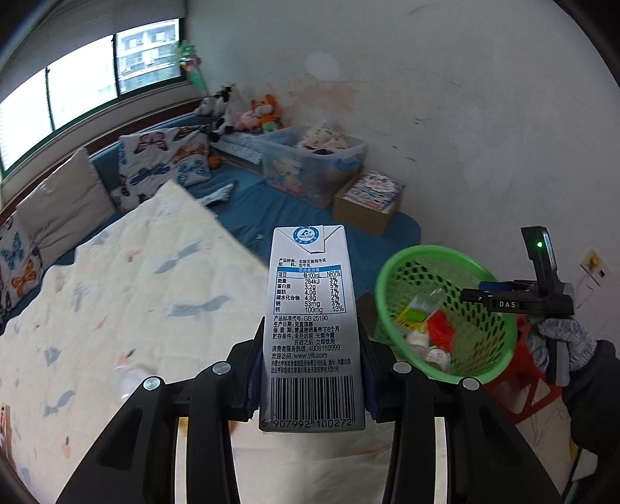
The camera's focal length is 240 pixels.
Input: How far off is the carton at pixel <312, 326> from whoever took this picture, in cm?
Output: 10.0 cm from the camera.
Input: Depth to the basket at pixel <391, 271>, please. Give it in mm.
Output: 373 mm.
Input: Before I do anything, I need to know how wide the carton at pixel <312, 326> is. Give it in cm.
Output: About 4.1 cm.
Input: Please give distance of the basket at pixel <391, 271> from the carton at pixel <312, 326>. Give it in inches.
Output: Estimated: 12.0 in.
